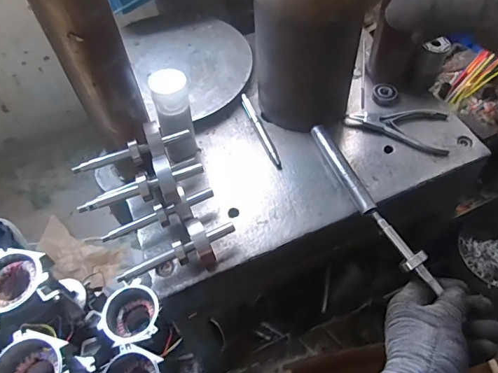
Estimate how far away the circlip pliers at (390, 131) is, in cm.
57.3
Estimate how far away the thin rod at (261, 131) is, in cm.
57.7
